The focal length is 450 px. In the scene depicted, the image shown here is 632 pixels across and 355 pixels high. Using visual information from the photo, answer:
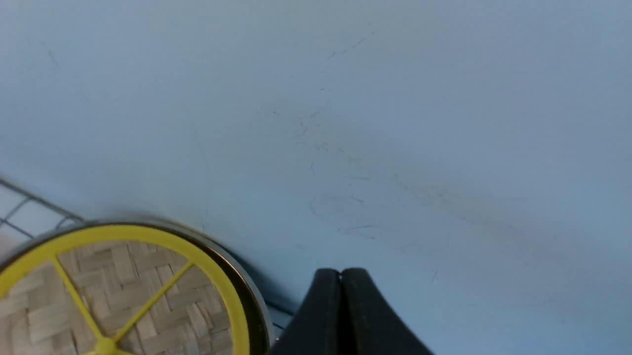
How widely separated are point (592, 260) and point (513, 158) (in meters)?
0.107

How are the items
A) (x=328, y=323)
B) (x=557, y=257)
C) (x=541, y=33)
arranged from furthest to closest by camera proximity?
1. (x=557, y=257)
2. (x=541, y=33)
3. (x=328, y=323)

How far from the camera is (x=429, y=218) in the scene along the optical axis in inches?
12.51

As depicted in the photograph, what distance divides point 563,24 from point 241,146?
216 millimetres

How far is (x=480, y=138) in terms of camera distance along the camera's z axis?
9.74 inches

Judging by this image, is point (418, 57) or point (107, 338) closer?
point (418, 57)

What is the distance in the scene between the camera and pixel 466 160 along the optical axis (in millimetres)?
264

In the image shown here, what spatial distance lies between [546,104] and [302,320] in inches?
7.17

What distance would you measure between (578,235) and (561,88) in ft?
0.387

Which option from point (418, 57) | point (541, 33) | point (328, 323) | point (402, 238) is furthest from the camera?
point (402, 238)

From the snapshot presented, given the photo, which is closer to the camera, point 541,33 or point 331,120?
point 541,33

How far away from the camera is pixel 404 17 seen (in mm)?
206

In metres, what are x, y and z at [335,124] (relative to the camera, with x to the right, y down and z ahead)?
(0.006, -0.038, 0.276)

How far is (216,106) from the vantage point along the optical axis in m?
0.301

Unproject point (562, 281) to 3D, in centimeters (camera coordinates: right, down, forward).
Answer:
(17.1, 6.9, 32.5)

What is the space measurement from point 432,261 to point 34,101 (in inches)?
13.71

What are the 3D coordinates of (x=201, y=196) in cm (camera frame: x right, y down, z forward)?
(-11.1, 1.0, 40.0)

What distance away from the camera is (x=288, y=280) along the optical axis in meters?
0.471

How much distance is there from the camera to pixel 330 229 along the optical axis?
0.373 meters

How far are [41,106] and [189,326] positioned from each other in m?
0.217

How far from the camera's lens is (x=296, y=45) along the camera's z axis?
0.241 m

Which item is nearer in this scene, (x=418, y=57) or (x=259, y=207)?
(x=418, y=57)

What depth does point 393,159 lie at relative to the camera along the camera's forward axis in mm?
284
